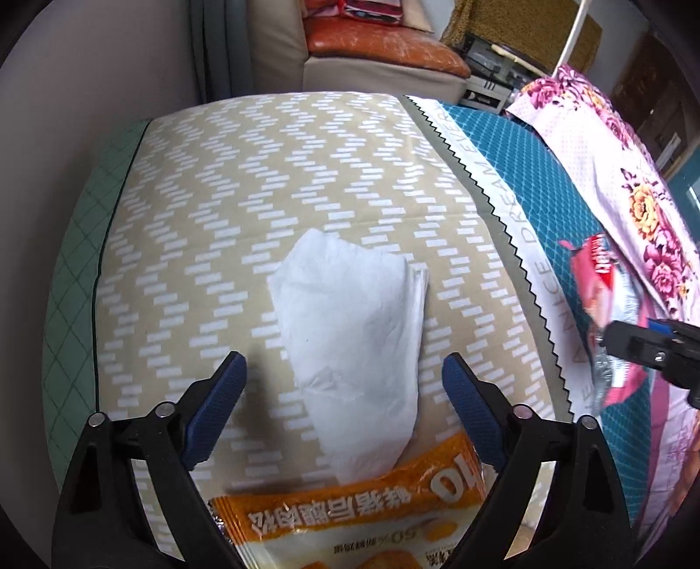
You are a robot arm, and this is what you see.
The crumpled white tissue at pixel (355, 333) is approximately 0.07 meters in width.
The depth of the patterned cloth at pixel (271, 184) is 0.17 meters.
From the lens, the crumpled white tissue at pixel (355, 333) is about 0.14 meters away.
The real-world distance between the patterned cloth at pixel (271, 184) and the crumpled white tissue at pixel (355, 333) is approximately 0.11 meters.
